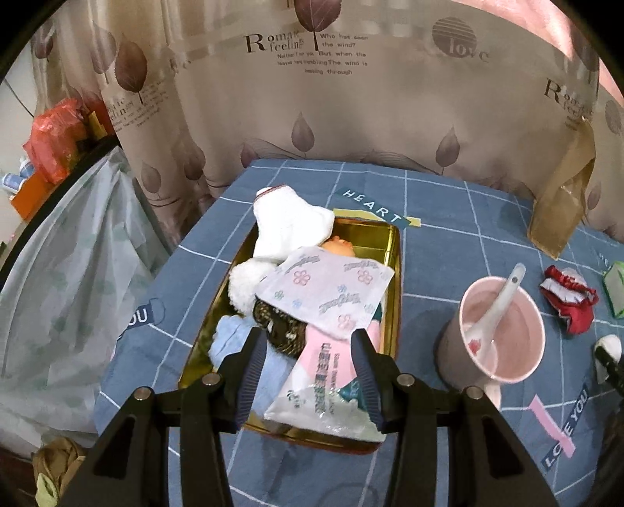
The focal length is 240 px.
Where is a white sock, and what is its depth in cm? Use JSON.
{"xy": [291, 224], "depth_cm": 25.5}
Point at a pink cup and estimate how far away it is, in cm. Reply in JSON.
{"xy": [456, 356], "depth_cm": 15.6}
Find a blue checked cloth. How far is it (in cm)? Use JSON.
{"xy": [471, 234], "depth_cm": 29.9}
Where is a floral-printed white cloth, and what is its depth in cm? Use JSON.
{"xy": [334, 293], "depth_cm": 19.3}
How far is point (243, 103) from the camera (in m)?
0.398
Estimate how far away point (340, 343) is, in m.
0.177
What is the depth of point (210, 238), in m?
0.351
